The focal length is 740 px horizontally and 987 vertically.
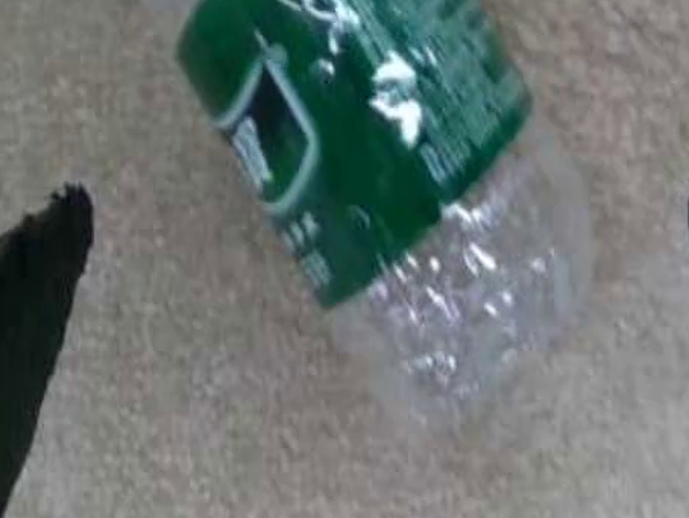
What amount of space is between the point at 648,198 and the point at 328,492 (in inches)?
4.45

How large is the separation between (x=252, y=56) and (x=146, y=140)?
0.184 ft

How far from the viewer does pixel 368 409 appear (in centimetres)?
21.0

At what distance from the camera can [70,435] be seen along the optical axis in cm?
19.7

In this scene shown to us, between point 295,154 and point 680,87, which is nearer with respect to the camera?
point 295,154

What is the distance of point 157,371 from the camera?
0.20m

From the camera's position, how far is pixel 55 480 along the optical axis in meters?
0.20

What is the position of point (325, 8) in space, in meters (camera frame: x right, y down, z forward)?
(-0.004, -0.037, 0.143)

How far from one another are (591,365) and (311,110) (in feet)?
0.38

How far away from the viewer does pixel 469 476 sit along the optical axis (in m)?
0.22

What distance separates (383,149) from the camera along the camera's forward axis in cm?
14.9

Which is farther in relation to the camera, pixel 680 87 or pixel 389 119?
pixel 680 87

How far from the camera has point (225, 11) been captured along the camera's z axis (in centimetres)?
14.7

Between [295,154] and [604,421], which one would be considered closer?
[295,154]

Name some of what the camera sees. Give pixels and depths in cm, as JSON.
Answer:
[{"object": "crushed green-labelled bottle", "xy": [336, 113], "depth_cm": 14.7}]

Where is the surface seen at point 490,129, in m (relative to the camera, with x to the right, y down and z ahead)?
(0.030, -0.020, 0.153)

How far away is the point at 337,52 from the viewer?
0.14 m

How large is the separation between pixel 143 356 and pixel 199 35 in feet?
0.25
